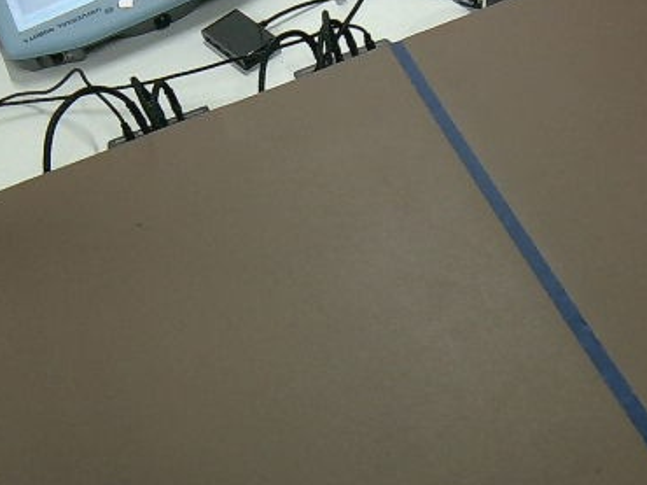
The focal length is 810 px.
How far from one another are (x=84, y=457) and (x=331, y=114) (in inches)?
10.90

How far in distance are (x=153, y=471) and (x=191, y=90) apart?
429 millimetres

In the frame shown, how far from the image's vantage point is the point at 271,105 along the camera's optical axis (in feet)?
1.928

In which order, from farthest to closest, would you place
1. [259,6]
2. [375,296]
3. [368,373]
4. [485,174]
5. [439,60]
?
[259,6]
[439,60]
[485,174]
[375,296]
[368,373]

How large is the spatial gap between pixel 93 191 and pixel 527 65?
0.313 m

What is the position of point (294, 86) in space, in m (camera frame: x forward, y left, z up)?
(0.596, 0.020, 0.113)

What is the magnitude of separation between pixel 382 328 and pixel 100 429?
0.544 ft

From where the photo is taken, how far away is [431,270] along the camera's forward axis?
1.568 ft

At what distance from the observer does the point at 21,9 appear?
84.4cm

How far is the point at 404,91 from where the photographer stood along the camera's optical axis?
1.879 ft

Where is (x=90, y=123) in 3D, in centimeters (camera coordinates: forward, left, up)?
(76.8, 21.4, 10.9)

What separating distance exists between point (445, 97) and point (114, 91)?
0.886 ft

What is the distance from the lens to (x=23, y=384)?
483mm

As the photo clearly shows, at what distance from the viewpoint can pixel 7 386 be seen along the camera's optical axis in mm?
484

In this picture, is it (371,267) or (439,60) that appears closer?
(371,267)

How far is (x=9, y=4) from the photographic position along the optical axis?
854 mm

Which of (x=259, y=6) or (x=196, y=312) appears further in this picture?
(x=259, y=6)

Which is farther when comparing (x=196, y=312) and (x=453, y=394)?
(x=196, y=312)

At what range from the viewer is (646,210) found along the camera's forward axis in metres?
0.475

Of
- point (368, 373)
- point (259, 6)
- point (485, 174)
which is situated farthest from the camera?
point (259, 6)

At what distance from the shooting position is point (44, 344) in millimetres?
497

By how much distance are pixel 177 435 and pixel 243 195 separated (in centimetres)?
16.9

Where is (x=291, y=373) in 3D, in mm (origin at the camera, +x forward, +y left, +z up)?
(454, 18, -74)
